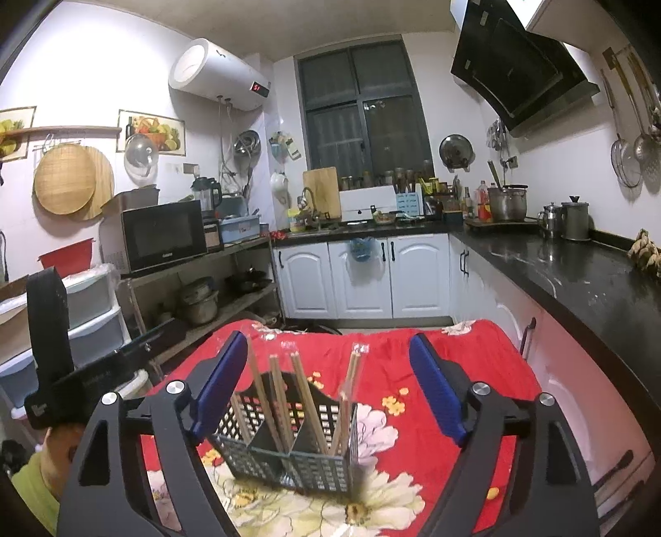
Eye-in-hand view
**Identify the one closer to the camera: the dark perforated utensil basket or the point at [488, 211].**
dark perforated utensil basket

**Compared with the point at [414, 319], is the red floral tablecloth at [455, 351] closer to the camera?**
Yes

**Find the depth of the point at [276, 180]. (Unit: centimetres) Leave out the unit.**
207.8

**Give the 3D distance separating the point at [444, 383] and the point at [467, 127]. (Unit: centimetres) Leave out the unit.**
232.9

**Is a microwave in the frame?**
Yes

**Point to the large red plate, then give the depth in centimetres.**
Not in frame

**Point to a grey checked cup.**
Not in frame

